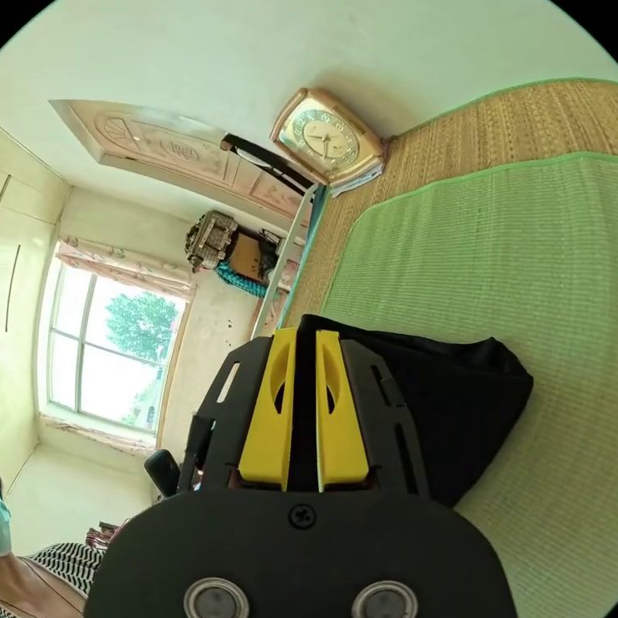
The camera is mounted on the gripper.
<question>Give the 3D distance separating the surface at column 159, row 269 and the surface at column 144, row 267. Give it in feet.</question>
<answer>0.7 ft</answer>
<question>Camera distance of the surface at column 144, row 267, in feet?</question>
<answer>8.4 ft</answer>
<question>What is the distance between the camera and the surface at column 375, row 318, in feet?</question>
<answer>1.9 ft</answer>
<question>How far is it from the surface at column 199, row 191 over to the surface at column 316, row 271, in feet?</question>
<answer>5.3 ft</answer>
